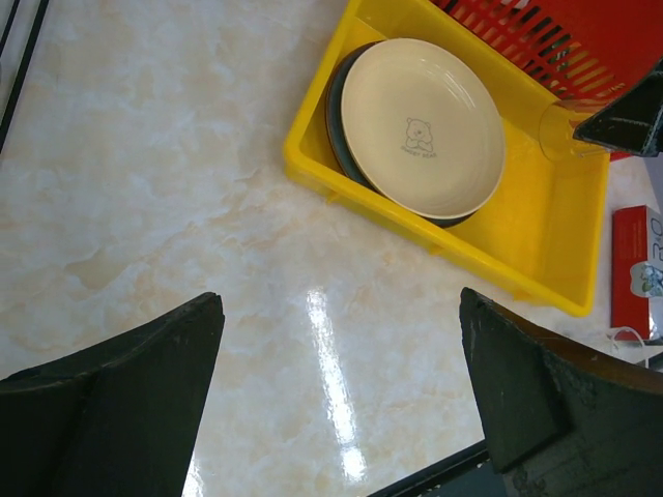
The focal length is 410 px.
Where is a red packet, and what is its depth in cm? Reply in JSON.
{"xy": [636, 225], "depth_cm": 55.0}
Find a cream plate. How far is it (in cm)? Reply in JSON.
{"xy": [422, 123], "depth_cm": 44.5}
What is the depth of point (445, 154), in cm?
44.9
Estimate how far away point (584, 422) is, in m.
0.071
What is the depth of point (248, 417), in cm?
33.6
